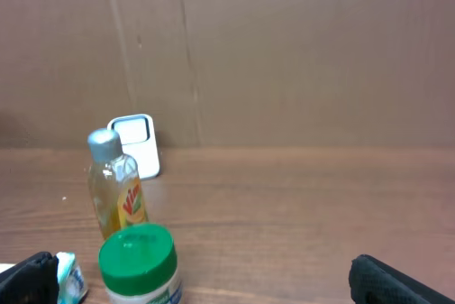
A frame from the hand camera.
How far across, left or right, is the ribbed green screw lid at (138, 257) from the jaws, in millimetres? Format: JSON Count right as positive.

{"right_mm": -61}

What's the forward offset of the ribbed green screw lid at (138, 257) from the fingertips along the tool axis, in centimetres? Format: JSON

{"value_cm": 11.6}

